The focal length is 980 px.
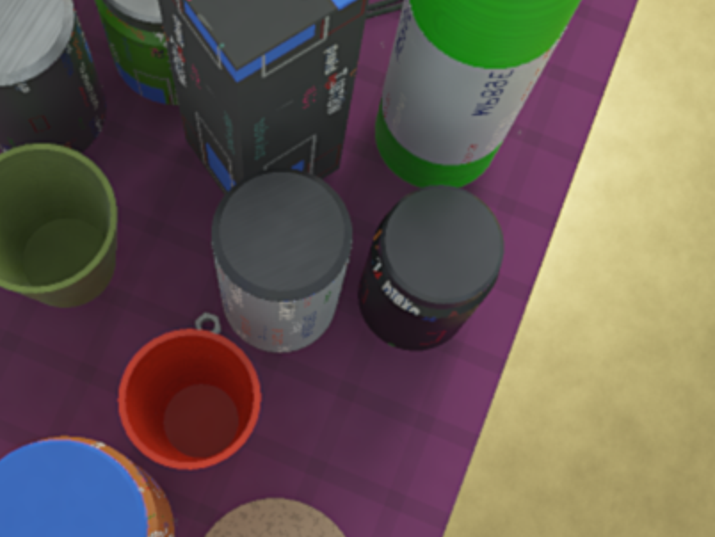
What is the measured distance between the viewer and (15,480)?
42.3 cm

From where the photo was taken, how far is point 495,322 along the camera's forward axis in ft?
1.90

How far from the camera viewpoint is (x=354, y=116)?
0.61 meters

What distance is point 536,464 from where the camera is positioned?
4.941 ft

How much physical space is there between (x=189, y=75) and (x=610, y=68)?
0.29 m

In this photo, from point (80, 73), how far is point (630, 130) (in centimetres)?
131.5

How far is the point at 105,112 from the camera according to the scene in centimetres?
58.9

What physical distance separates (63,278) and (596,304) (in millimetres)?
1171

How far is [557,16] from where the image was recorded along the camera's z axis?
16.71 inches

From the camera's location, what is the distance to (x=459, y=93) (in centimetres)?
48.0

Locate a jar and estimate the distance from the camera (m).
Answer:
(66, 534), 0.419 m

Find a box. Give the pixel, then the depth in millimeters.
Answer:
(260, 38), 403 millimeters

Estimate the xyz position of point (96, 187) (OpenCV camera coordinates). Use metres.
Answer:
(-0.139, -0.043, 0.517)

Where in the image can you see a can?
(16, 52)

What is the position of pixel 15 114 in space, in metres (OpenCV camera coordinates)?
(-0.180, -0.081, 0.511)

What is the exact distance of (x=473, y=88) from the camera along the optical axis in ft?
1.55
